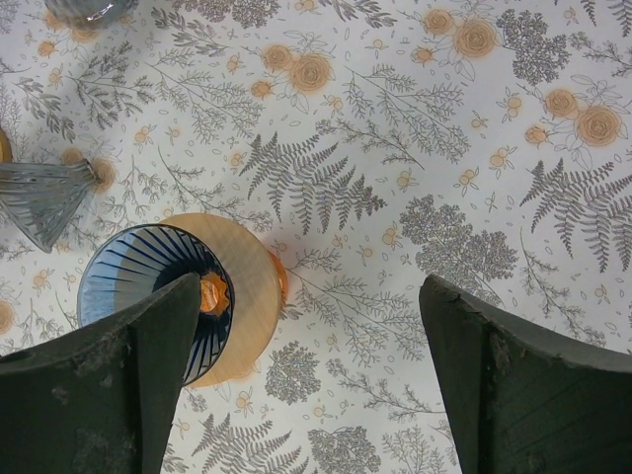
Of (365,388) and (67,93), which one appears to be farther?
(67,93)

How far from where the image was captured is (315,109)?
0.41 meters

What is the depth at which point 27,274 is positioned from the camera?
0.44 metres

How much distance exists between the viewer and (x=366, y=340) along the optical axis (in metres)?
0.39

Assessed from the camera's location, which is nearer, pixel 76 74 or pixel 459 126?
pixel 459 126

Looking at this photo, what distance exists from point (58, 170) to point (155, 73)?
0.493 feet

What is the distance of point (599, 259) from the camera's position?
14.29 inches

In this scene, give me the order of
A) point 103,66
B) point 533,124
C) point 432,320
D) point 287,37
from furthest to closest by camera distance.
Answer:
point 103,66
point 287,37
point 533,124
point 432,320

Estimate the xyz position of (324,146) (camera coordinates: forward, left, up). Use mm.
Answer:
(406, -11, 96)

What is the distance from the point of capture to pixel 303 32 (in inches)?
16.44

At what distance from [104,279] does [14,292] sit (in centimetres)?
30.7

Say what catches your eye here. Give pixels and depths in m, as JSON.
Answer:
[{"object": "grey dripper", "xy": [39, 197], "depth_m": 0.376}]

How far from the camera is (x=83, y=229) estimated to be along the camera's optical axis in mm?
438

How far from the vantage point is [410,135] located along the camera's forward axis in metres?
0.40

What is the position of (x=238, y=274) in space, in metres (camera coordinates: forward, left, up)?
(0.263, 0.052, -0.024)

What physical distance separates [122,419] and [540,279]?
1.258 ft

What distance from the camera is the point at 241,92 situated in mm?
423

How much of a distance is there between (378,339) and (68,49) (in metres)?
0.49
